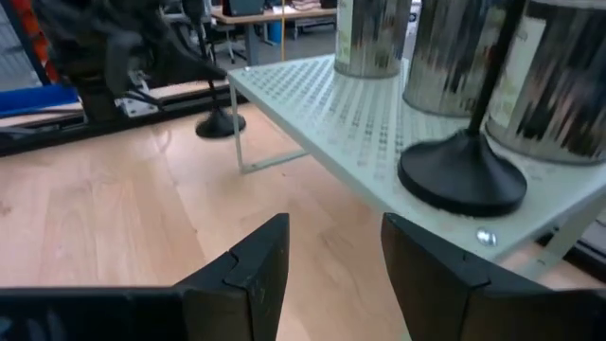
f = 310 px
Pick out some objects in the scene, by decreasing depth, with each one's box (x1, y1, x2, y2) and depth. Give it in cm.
wooden desk: [212, 7, 336, 65], 239.1 cm
blue plastic object: [0, 84, 79, 118], 172.2 cm
metal can: [334, 0, 411, 79], 30.7 cm
white metal rack: [228, 55, 606, 278], 23.0 cm
metal can: [402, 0, 510, 117], 22.3 cm
metal can: [486, 0, 606, 164], 18.1 cm
black round-base stand: [398, 130, 527, 217], 15.4 cm

